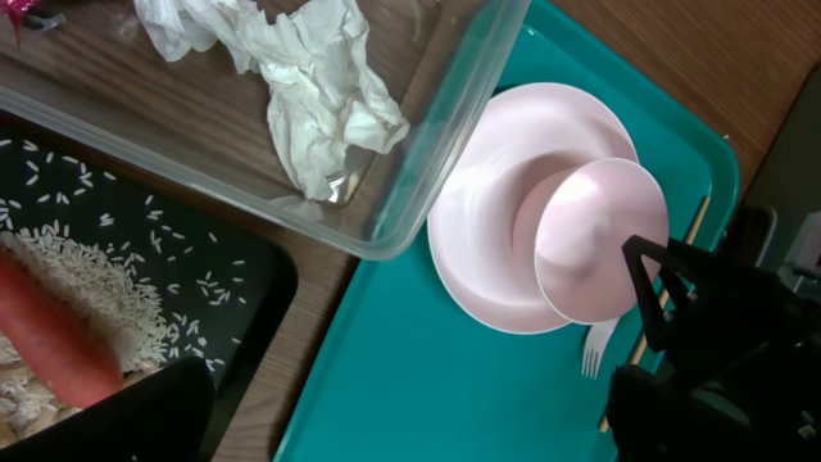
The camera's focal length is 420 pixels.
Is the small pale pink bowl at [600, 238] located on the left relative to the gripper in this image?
no
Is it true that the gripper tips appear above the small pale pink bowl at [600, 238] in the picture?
no
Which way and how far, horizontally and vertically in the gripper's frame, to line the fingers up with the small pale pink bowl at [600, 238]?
0.157 metres right; 0.084 metres down
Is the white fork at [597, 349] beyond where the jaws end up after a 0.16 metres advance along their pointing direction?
yes
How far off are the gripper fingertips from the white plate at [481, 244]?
0.228 metres
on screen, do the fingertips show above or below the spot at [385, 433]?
above
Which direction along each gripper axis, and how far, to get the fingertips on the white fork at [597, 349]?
0.163 metres right; 0.181 metres down; 0.212 metres forward
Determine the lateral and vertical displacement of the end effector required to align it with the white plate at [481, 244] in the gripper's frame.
0.053 metres right; 0.075 metres down
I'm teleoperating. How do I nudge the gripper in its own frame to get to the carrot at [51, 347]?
0.194 metres left; 0.081 metres down; 0.101 metres forward
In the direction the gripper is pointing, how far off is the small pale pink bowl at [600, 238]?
0.238 metres
